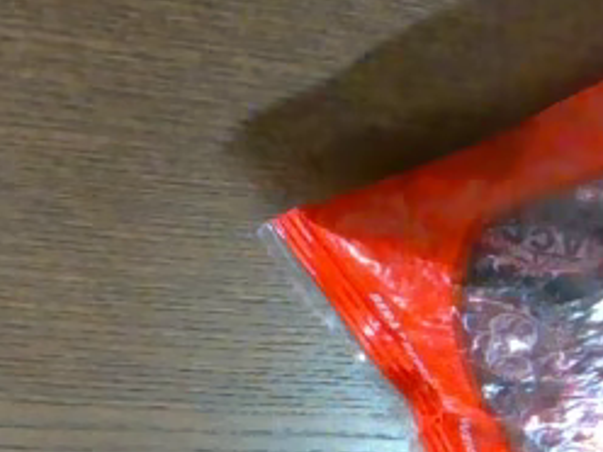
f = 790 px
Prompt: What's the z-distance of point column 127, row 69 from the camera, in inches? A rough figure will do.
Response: Approximately 6 inches.

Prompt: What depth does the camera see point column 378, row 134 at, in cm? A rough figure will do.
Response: Approximately 16 centimetres.

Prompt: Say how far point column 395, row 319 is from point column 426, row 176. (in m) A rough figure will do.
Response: Approximately 0.03 metres.

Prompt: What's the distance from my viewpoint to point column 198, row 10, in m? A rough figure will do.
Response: Approximately 0.15 metres.

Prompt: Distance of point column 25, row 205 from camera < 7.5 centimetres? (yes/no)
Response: No.

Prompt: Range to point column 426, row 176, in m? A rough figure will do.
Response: Approximately 0.16 metres.

